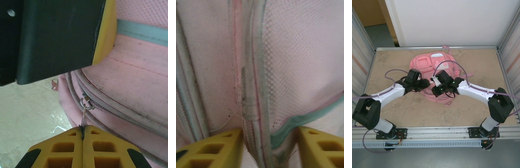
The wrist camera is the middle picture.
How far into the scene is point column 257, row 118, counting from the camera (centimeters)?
8.2 cm

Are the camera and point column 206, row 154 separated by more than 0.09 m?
Nope

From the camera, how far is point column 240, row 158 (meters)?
0.080 m

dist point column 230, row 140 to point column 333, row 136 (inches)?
2.2 in

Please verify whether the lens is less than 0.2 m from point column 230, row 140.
Yep

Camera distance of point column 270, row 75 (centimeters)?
8.2 cm

